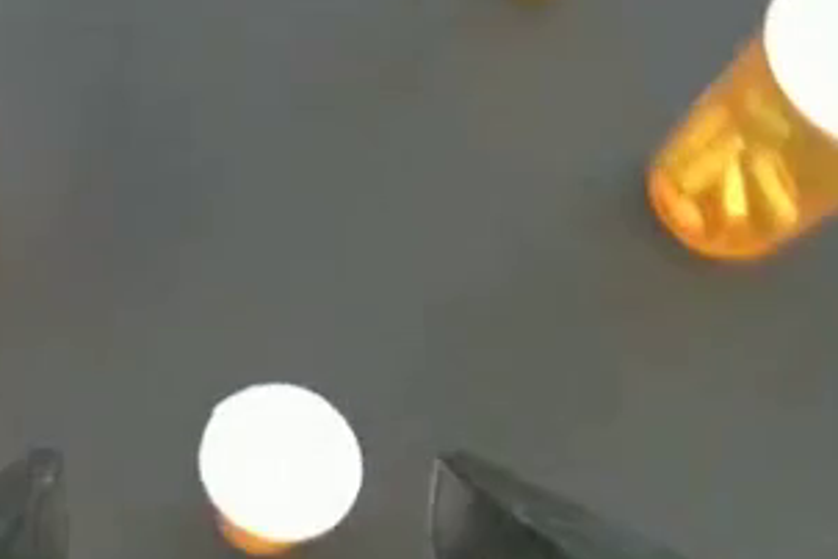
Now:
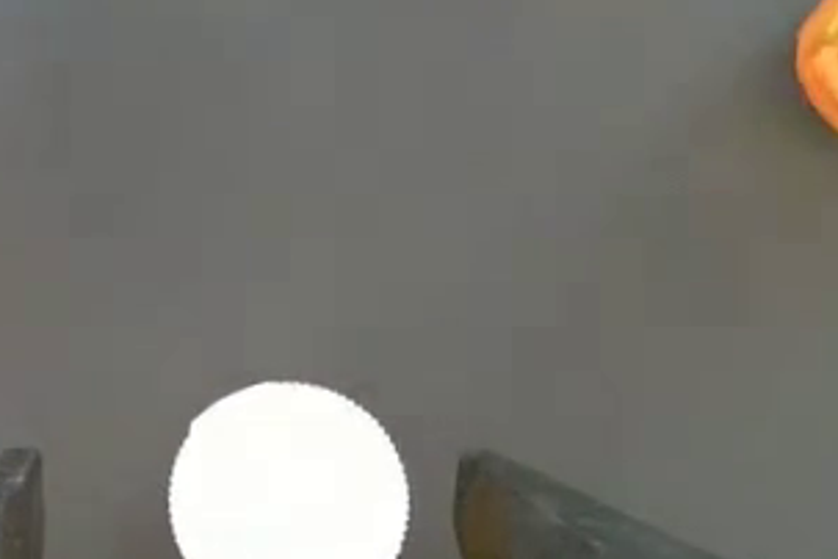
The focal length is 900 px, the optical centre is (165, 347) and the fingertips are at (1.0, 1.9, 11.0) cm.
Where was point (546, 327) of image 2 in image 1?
[467, 366]
